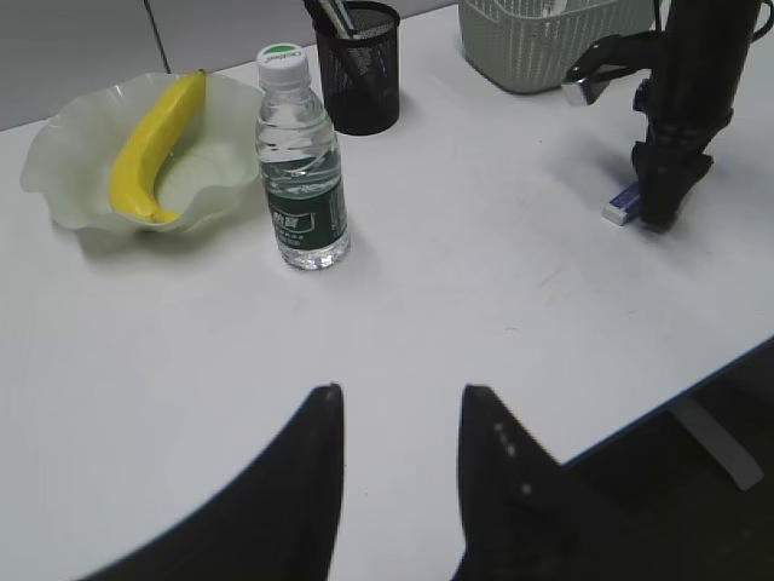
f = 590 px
Is the bottle too wide to go between the gripper's fingers at their full opening of 2.2 cm? Yes.
quick one: does the banana move right or left to get to the blue-and-white eraser? Right.
As the camera sees it, how much left or right, up or down, and forward or back does the bottle located at [296, 144] need to travel to get to the banana located at [154, 136]? (in centimeters) Left 15.0 cm, up 3.7 cm, forward 14.3 cm.
